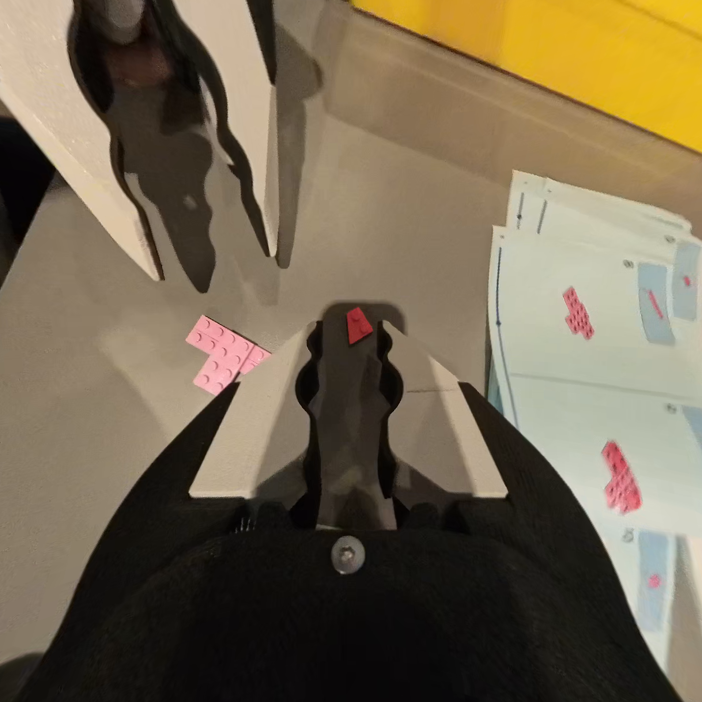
farther from viewpoint the point at (524, 465) vs the red wedge @ (358, 325) = The red wedge @ (358, 325).
depth of the point at (218, 57) = 4 inches.
range to the point at (456, 124) = 7 inches.
the point at (78, 517) camera distance = 6 inches.
less depth (the point at (561, 69) vs the point at (181, 379)) = The point at (181, 379).
the point at (657, 183) z distance from camera = 8 inches.
Euclidean distance the red wedge @ (358, 325) to the point at (561, 69) = 8 inches.
Euclidean distance the point at (524, 465) to the point at (657, 183) = 10 inches.
